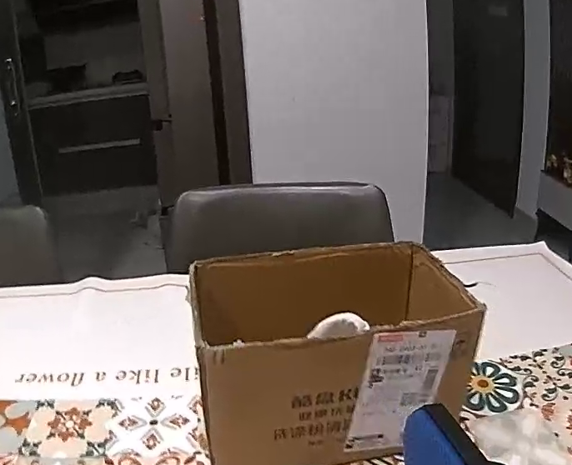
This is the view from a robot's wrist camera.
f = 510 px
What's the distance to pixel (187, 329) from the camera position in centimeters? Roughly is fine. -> Approximately 65 cm.
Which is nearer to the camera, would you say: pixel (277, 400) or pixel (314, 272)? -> Pixel (277, 400).
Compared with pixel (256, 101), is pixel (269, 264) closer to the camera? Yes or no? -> Yes.
